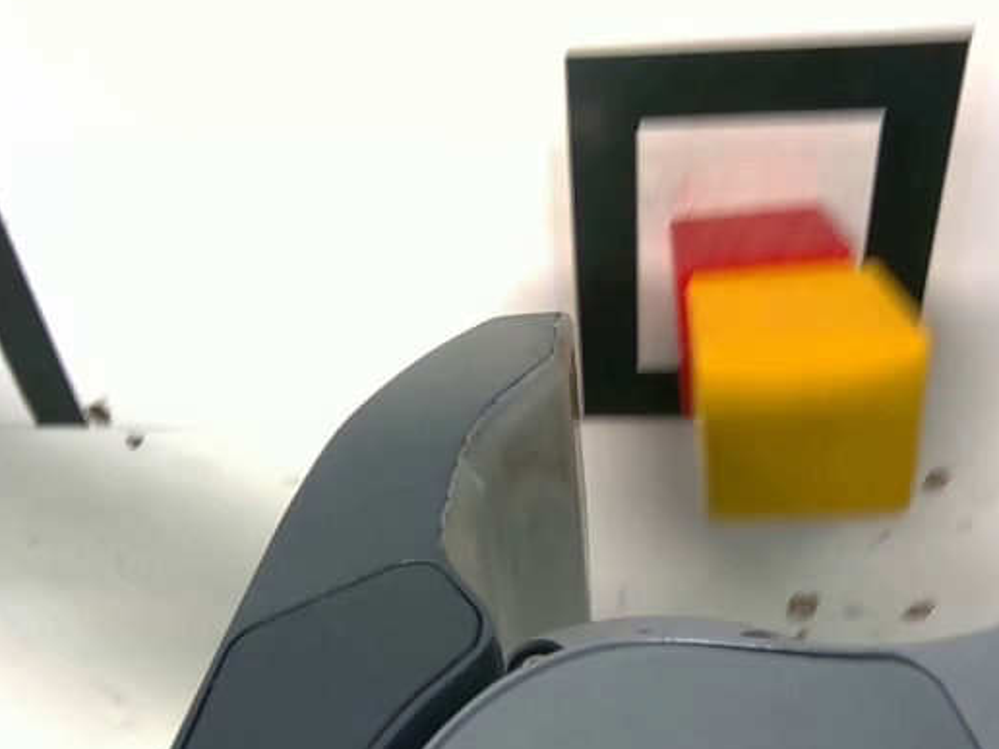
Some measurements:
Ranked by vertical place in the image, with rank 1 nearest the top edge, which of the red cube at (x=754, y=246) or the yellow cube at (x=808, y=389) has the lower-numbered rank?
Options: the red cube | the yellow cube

the red cube

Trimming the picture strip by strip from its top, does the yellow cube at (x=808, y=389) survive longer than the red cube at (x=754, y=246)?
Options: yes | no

yes

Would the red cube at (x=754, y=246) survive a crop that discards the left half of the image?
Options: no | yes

yes

